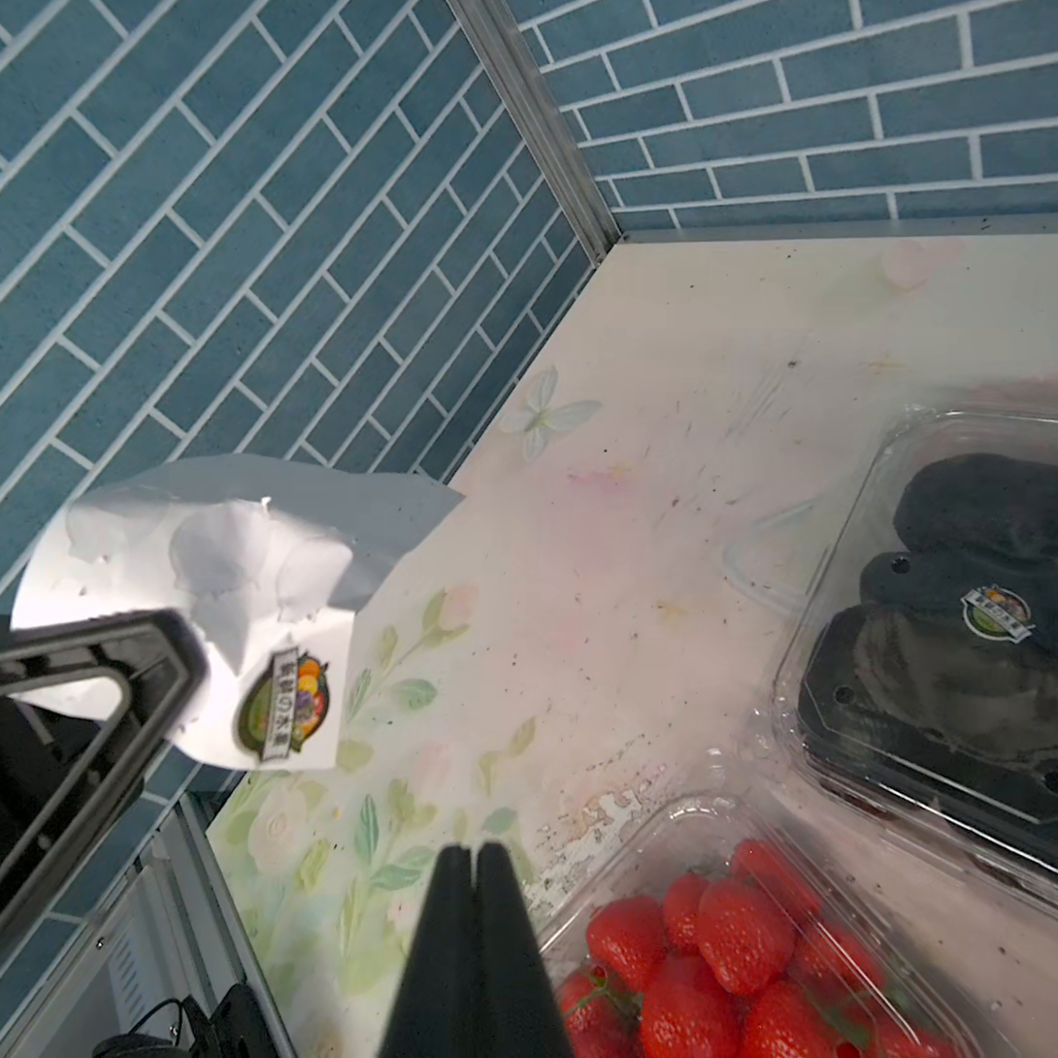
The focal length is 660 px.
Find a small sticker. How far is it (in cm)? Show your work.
Pixel: (284, 708)
Opposite edges: (258, 754), (314, 659)
Size in pixels = √((314 − 258)² + (754 − 659)²) = 110 px
Physical size ≈ 1.9 cm
Distance from the camera = focal length × physical size / size in pixels = 660 × 1.9 / 110 = 11.4 cm
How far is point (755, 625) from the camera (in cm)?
41.9
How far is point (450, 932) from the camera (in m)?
0.074
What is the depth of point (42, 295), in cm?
48.8
